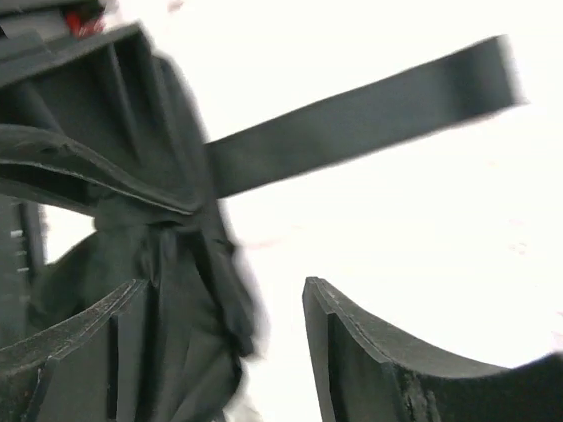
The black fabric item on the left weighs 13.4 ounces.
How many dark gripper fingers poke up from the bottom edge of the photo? Two dark gripper fingers poke up from the bottom edge.
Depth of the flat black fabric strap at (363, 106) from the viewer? The photo places the flat black fabric strap at (363, 106) at a depth of 18.1 cm.
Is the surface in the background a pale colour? Yes, the background surface is pale.
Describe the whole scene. A bundle of black fabric with loops and folds fills the left side of the view, and a flat black strip extends from it towards the upper right. They are over a bright, whitish surface, with dark gripper fingers reaching in from the bottom.
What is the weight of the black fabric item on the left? 13.4 ounces
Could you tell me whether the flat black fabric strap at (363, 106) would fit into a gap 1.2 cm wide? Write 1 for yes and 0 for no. 0
